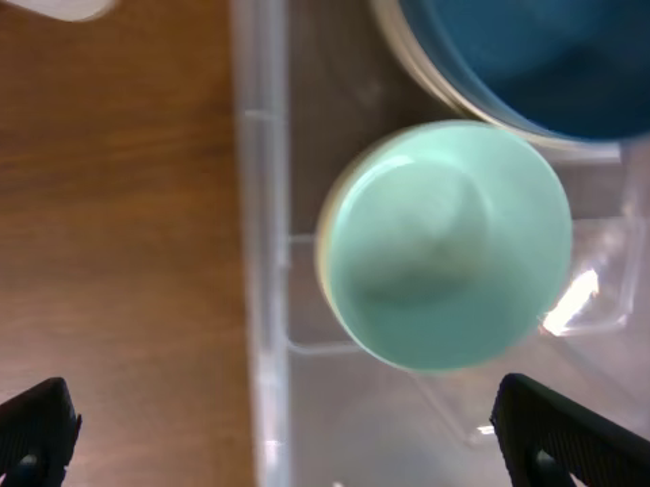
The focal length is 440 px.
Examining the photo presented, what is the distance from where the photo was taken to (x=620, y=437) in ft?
0.23

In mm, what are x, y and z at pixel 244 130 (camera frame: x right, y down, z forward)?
(-46, -65, 248)

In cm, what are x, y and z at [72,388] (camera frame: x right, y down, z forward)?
(-15.7, 9.1, 26.0)

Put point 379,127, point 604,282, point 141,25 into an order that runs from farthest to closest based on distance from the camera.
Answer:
point 604,282 > point 379,127 > point 141,25

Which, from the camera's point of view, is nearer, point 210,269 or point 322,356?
point 210,269

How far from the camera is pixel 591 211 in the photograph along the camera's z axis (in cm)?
30.0

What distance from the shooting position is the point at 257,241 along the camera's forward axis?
0.26 meters

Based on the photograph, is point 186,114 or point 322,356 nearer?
point 186,114

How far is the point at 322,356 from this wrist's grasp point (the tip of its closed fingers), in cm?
19.7

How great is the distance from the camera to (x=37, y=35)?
21.8cm

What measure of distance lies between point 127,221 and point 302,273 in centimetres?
10.8

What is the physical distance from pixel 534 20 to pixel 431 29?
80 millimetres

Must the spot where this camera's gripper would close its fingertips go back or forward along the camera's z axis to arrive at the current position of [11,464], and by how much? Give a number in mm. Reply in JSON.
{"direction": "back", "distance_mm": 25}

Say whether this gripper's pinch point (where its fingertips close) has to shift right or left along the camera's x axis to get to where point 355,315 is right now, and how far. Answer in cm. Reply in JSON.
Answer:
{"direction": "right", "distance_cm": 2.4}

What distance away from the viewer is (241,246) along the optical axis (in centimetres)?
26.2

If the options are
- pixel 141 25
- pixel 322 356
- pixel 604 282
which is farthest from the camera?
pixel 604 282

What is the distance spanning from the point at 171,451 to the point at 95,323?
100 millimetres

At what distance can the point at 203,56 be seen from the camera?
0.24m

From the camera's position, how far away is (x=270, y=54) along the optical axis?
0.24m

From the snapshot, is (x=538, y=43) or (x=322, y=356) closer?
(x=538, y=43)

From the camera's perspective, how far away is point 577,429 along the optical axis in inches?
2.88

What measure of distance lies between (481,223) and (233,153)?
14.6 centimetres

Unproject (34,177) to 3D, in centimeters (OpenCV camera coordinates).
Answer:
(-16.2, -3.7, 23.1)

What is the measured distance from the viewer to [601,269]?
311mm

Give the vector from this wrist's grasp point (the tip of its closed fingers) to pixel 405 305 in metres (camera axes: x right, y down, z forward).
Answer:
(0.054, 0.001, 0.162)

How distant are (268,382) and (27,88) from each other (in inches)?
8.70

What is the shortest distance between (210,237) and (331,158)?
0.279 feet
